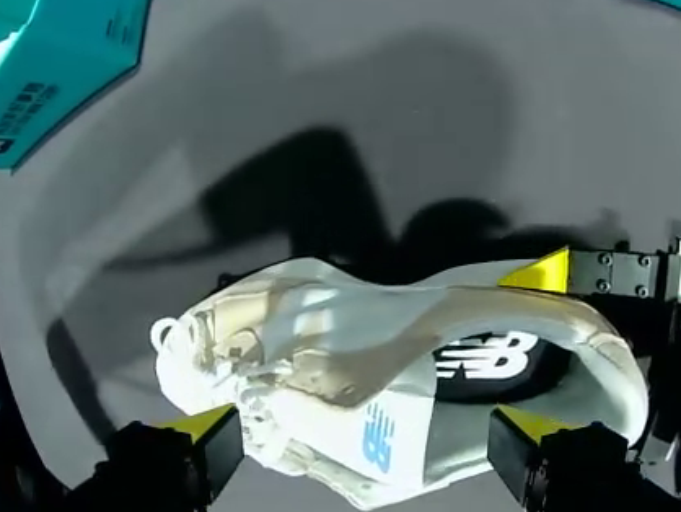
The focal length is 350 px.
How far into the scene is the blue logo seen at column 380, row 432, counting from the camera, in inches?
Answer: 4.3 in
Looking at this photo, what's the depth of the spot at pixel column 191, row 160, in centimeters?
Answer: 24.9 cm
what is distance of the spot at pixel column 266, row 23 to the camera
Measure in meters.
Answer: 0.223 m
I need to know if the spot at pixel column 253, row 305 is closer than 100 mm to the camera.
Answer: no
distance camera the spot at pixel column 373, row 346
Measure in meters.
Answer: 0.131 m
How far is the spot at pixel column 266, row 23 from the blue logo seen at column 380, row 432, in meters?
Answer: 0.280 m
